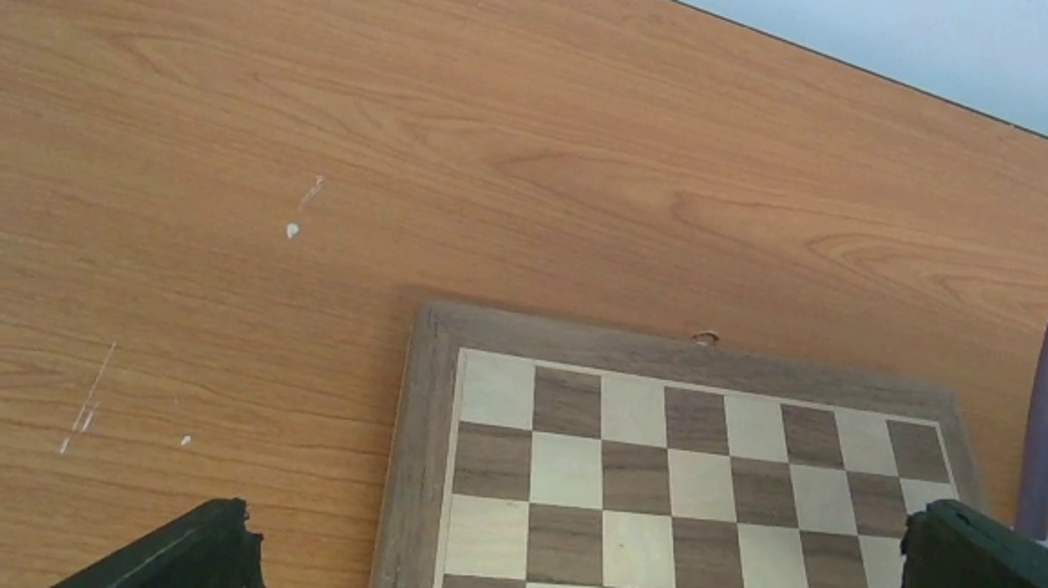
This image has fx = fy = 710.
Q1. Jaw opening for the cream square located at (489, 527)? [cm] Digits only.
A1. 3.0

Q2. Along the viewing direction, how far away is the board located at (645, 512)? [cm] Digits only.
A2. 29.1

